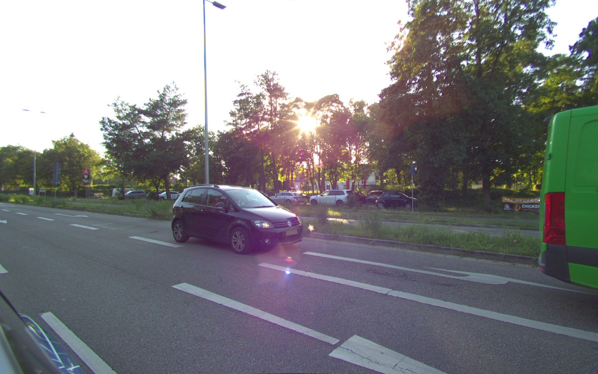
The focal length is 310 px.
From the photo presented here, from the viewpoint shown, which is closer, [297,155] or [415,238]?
[415,238]

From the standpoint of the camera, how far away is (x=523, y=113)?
69.0 feet

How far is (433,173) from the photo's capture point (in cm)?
2379

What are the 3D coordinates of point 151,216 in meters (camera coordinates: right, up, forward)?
(-7.31, -1.52, 15.86)

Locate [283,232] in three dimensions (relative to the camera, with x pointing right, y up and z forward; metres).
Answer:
(-0.25, -1.01, 7.00)

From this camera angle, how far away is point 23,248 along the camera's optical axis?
824 centimetres

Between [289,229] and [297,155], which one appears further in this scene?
[297,155]

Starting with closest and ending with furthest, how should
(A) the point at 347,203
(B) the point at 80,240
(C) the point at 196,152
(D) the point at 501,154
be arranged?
(B) the point at 80,240, (D) the point at 501,154, (A) the point at 347,203, (C) the point at 196,152

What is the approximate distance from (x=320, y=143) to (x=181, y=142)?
64.4ft

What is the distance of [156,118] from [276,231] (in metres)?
37.1

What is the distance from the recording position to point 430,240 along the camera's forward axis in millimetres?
7506

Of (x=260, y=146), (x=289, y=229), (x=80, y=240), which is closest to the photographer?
(x=289, y=229)

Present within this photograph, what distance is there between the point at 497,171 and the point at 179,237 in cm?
2066

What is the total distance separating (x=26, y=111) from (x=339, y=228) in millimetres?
41046

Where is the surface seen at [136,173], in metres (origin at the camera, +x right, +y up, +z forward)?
(-18.89, 1.49, 37.15)

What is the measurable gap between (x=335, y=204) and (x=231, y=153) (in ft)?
99.7

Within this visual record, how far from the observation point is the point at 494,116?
2031 cm

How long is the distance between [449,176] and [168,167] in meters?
32.8

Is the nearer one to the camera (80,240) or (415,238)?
(415,238)

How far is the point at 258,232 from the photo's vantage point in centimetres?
676

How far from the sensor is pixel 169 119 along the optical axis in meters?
37.9

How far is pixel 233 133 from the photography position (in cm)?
5555

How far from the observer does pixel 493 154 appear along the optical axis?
1991cm
